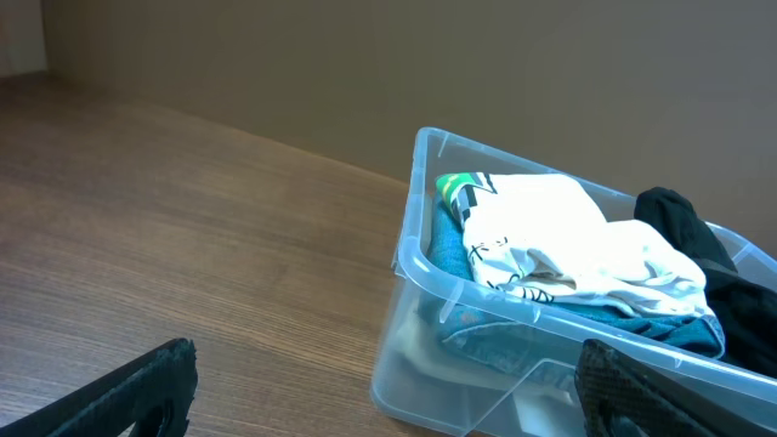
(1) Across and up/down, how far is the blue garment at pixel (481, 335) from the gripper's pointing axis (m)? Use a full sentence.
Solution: The gripper should go 0.051 m to the right and 0.081 m down.
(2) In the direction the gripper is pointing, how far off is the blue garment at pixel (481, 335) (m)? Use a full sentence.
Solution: Along the tool axis, the blue garment at pixel (481, 335) sits beyond the tool tip by 0.096 m.
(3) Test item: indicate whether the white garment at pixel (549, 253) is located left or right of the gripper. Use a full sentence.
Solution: With the gripper as reference, the white garment at pixel (549, 253) sits to the right.
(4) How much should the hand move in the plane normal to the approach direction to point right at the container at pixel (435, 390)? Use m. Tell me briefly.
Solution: It's 0.030 m to the right and 0.138 m down.
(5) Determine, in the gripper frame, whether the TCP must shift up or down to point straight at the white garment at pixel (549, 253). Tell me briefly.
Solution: Shift down.
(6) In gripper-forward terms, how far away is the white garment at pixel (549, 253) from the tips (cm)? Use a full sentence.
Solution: The remaining forward travel before the fingers are even with the white garment at pixel (549, 253) is 13.6 cm.
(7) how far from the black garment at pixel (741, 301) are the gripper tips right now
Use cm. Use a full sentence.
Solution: The Euclidean distance from the gripper fingertips to the black garment at pixel (741, 301) is 35.2 cm.
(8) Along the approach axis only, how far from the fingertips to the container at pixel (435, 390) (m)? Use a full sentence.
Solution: Ignoring sideways offset, the container at pixel (435, 390) is ahead of the fingertips along the gripper's pointing direction by 0.108 m.
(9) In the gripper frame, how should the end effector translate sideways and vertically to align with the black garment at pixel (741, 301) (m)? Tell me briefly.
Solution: You'd move 0.278 m to the right and 0.121 m down.
